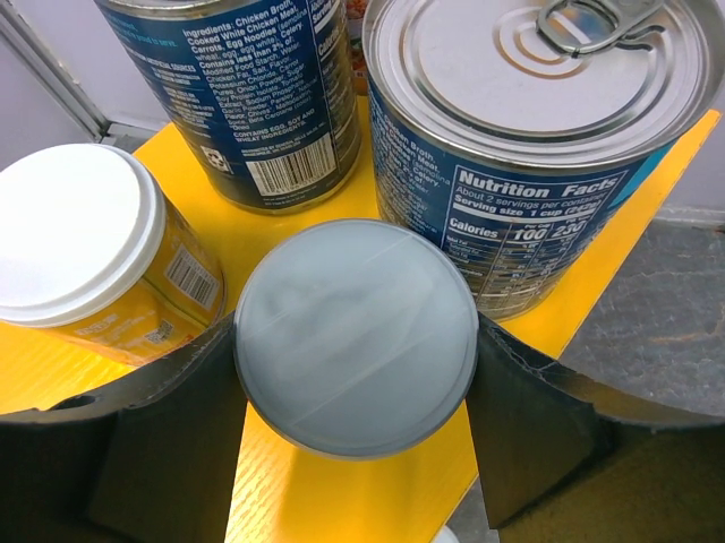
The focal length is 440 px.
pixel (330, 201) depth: 22.2 centimeters
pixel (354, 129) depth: 20.6 centimeters
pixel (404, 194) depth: 12.7 centimeters
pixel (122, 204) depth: 14.0 centimeters
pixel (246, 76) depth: 14.4 centimeters
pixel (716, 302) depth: 53.4 centimeters
